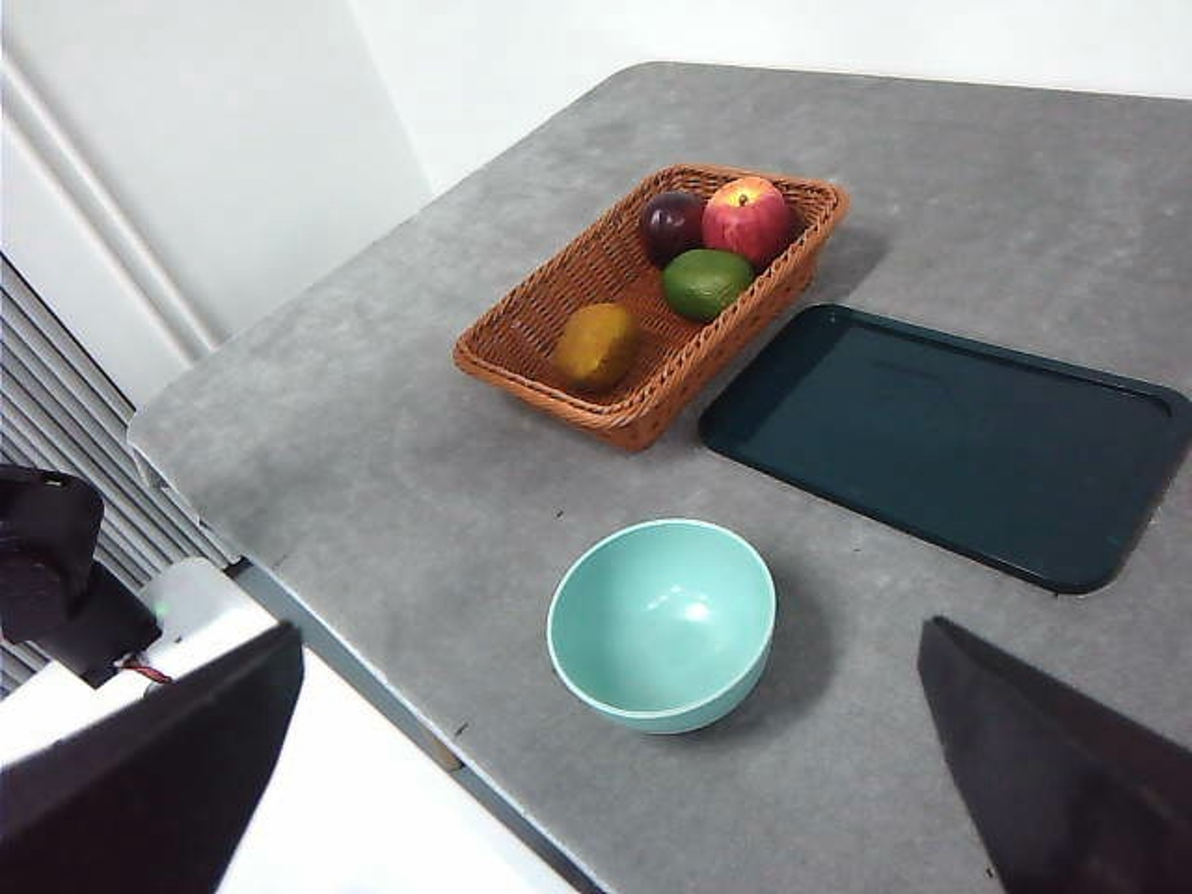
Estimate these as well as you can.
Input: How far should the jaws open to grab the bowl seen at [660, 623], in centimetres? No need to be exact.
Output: 12 centimetres.
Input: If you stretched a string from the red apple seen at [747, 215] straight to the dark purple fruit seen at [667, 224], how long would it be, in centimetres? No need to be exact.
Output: 7 centimetres.
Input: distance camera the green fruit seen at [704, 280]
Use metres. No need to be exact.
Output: 0.62 metres.
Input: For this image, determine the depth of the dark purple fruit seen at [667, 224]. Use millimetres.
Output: 676 millimetres.
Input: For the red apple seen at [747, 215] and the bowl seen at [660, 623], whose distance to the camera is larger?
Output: The red apple.
